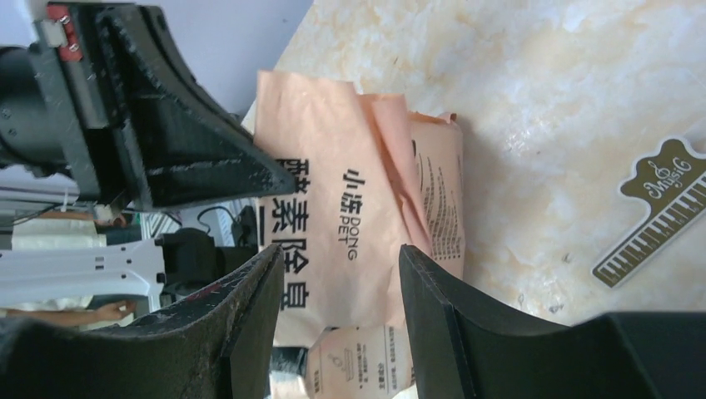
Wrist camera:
### Where along the depth axis is point (588, 274), counting from the camera? Roughly is fine. Tell me briefly.
Somewhere near 25 cm.

### Tell me the distance from the viewpoint to point (202, 274). Roughly is fine. Tell me briefly.
I'd say 47 cm.

### Roughly how far is point (296, 148) from point (325, 371) in the actual scene? Roughly is fine. Tell me briefly.
roughly 15 cm

